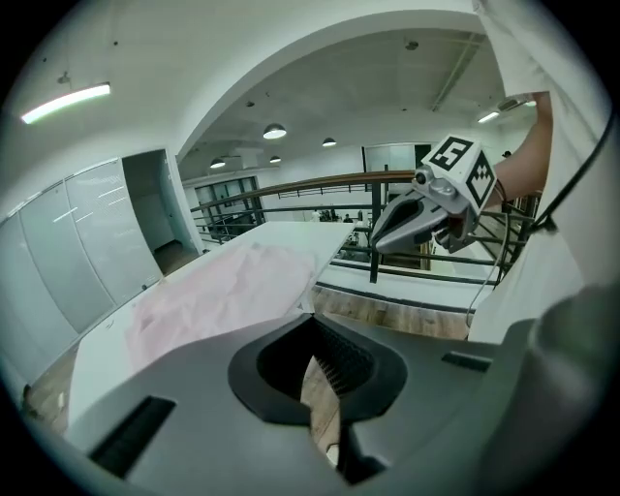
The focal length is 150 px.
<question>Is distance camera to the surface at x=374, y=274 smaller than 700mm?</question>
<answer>No</answer>
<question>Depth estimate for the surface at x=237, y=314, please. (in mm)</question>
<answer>Approximately 263mm</answer>
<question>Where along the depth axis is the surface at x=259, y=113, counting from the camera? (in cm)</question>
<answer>Approximately 333.8cm</answer>
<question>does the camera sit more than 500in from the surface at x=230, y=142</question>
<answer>No</answer>
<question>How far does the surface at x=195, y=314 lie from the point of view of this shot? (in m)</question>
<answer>Approximately 0.239m</answer>
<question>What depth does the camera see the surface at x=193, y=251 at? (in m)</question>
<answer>Approximately 2.964m</answer>
